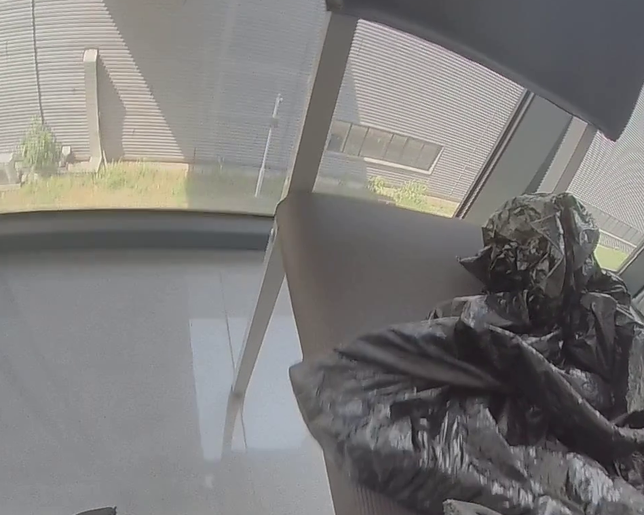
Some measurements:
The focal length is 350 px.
Operator: Range to the surface at (46,182), in m? Round it. Just the number.
Robot: 0.69
Operator: Range to the surface at (170,113), in m? Round it. Just the number.
Robot: 0.73
Operator: Range to the surface at (338,269), in m? Round it. Just the number.
Robot: 0.28
Operator: Range to the surface at (98,223), in m? Round it. Just the number.
Robot: 0.77
Operator: Range to the surface at (64,123), in m? Round it. Just the number.
Robot: 0.64
Operator: Range to the surface at (188,124), in m? Round it. Just the number.
Robot: 0.76
Operator: How far from the camera would you say the surface at (120,408) is, in m? Round it. Just the number.
Robot: 0.51
